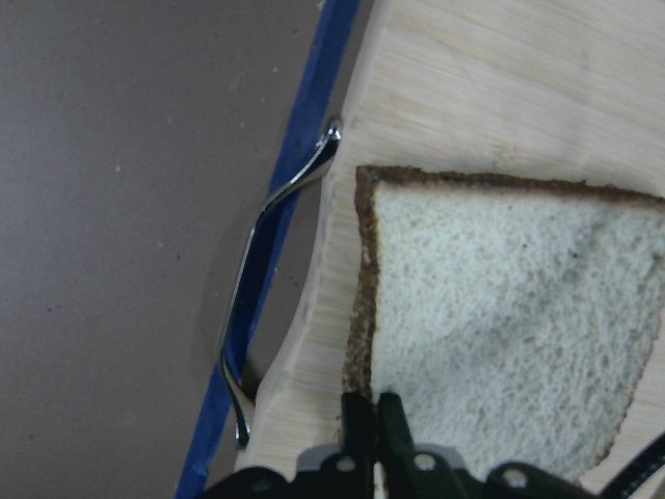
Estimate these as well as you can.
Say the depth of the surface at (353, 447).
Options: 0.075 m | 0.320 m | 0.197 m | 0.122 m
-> 0.122 m
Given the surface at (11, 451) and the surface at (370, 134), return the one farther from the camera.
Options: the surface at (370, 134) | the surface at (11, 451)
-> the surface at (11, 451)
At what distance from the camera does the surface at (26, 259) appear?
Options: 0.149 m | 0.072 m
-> 0.149 m
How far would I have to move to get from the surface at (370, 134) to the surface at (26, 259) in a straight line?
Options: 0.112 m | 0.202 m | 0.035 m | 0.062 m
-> 0.112 m
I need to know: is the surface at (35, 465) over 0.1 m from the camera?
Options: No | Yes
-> Yes
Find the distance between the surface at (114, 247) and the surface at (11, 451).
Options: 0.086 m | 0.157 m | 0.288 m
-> 0.086 m
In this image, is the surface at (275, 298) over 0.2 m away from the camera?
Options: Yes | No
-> No
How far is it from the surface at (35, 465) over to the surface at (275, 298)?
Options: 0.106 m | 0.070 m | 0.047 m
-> 0.106 m
